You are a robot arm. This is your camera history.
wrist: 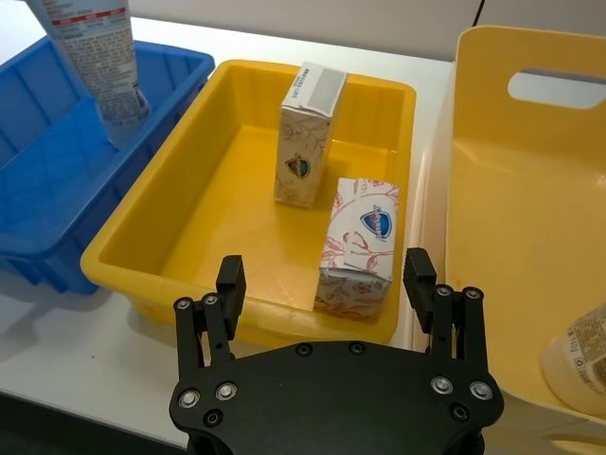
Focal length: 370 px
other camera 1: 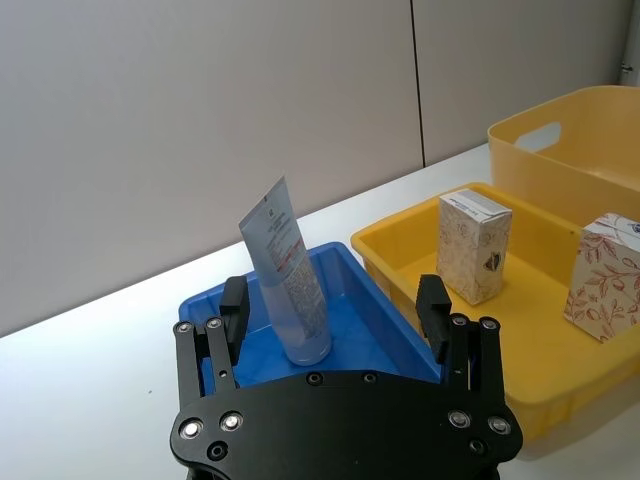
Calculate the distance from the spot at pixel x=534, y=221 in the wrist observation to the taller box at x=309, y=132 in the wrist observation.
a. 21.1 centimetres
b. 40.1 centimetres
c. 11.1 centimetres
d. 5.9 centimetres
a. 21.1 centimetres
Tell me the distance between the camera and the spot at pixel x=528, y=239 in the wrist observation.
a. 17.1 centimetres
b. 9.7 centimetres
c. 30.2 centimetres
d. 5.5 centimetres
c. 30.2 centimetres
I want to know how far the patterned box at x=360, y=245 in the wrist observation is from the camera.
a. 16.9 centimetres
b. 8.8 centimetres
a. 16.9 centimetres
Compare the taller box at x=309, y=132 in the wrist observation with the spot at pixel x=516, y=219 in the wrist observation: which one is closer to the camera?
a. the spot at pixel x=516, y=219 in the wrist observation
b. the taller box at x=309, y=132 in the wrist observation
b. the taller box at x=309, y=132 in the wrist observation
